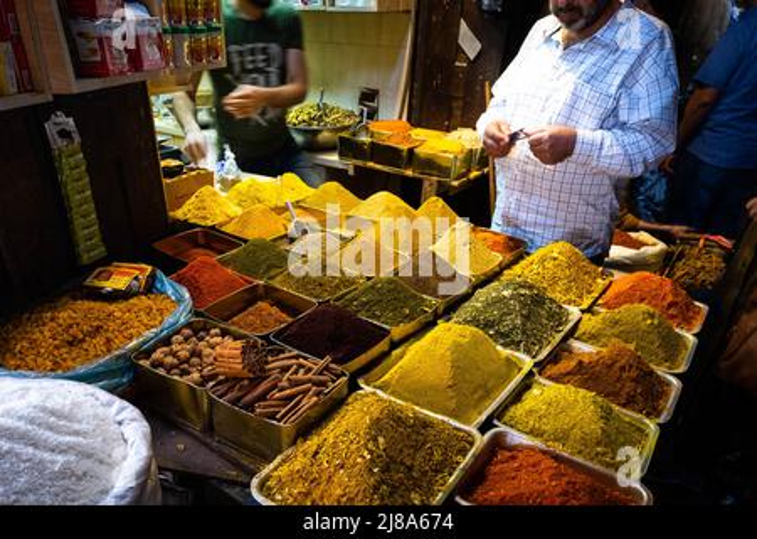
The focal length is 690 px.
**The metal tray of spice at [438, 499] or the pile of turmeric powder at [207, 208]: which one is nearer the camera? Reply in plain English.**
Of the metal tray of spice at [438, 499] and the pile of turmeric powder at [207, 208], the shallower in depth is the metal tray of spice.

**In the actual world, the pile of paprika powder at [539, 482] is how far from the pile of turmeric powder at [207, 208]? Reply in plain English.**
The vector from the pile of paprika powder at [539, 482] to the pile of turmeric powder at [207, 208] has a length of 1.23m.

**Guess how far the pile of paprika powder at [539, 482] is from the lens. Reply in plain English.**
The estimated depth of the pile of paprika powder at [539, 482] from the camera is 1.15m.

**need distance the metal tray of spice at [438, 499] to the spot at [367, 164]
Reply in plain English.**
The distance of the metal tray of spice at [438, 499] from the spot at [367, 164] is about 2.01m.

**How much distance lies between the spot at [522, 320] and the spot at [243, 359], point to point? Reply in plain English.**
Taking depth into account, the spot at [522, 320] and the spot at [243, 359] are 0.59m apart.

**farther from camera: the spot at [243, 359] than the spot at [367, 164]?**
No.

